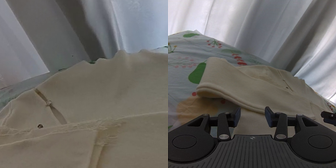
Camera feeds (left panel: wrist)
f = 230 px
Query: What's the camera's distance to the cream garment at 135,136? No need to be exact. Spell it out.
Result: twenty-two centimetres
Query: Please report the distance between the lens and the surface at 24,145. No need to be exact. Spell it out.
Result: twenty-seven centimetres
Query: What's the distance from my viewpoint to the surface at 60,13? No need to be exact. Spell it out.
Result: thirty-eight centimetres
